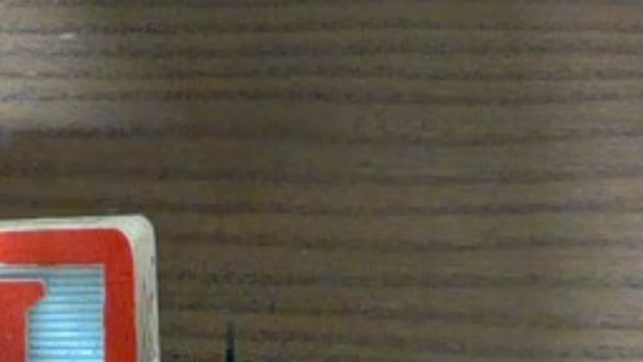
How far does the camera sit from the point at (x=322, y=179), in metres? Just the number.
0.121
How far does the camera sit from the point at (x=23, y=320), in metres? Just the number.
0.086
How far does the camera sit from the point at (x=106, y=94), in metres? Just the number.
0.116
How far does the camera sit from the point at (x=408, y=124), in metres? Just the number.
0.123
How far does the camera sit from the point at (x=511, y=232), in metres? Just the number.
0.124
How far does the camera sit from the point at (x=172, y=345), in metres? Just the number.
0.117
